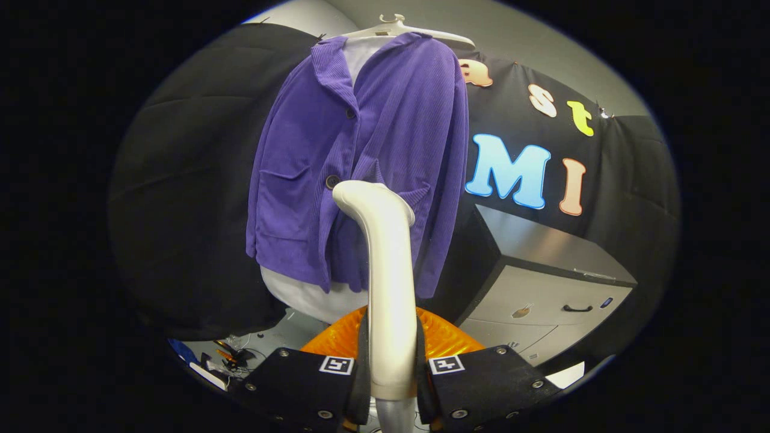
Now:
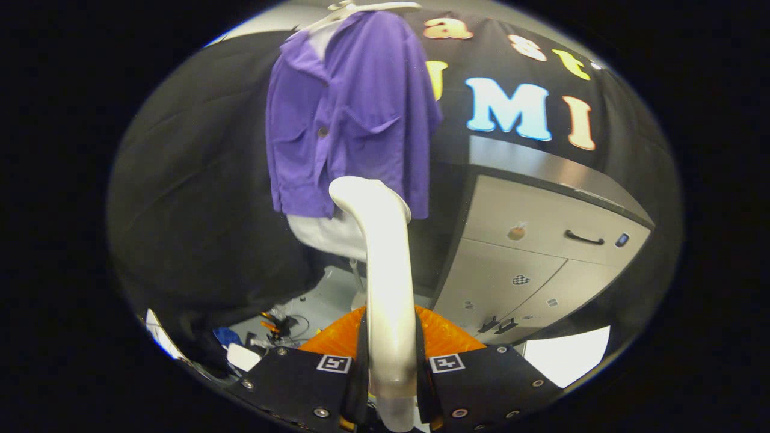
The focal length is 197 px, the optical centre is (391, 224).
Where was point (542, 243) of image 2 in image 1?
[540, 317]
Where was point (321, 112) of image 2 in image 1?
[336, 152]
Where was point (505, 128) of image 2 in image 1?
[502, 194]
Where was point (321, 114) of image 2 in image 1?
[336, 156]
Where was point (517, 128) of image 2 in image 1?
[513, 195]
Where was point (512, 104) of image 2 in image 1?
[513, 168]
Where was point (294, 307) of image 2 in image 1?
[251, 341]
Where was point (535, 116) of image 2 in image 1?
[533, 182]
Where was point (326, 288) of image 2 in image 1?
[287, 330]
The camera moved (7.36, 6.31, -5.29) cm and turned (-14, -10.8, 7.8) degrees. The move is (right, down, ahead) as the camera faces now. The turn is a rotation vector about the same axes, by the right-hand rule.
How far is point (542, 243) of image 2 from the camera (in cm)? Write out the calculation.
Same point in image 1: (540, 317)
Lens distortion: too large to triangulate
Depth ≈ 27.7 cm
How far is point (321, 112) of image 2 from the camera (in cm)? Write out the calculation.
Same point in image 1: (336, 152)
Lens distortion: too large to triangulate
Depth ≈ 27.8 cm
